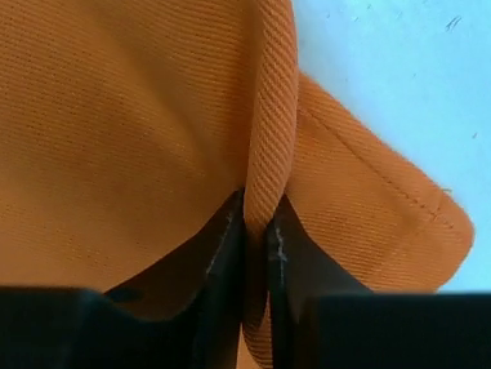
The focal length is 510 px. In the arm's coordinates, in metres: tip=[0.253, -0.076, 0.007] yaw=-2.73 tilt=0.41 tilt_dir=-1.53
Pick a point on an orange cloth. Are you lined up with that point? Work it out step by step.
Orange cloth: pixel (81, 70)
Going straight down, the gripper lands at: (257, 204)
Error right in the picture ≈ -0.042 m
Error up in the picture ≈ 0.044 m
Picture right, in the arm's axes = (cos(yaw), sin(yaw)) = (cos(-2.73), sin(-2.73)) = (-0.916, -0.400)
Picture up, in the arm's axes = (-sin(yaw), cos(yaw)) = (0.400, -0.916)
Move = error right · picture right + error up · picture up = -0.042 · (-0.916, -0.400) + 0.044 · (0.400, -0.916) = (0.056, -0.024) m
Target = tip + move = (0.253, -0.076) + (0.056, -0.024) = (0.309, -0.100) m
Distance to move = √(0.056² + (-0.024)²) = 0.061 m
Lined up (within 0.02 m)? 0.061 ≥ 0.02, so no
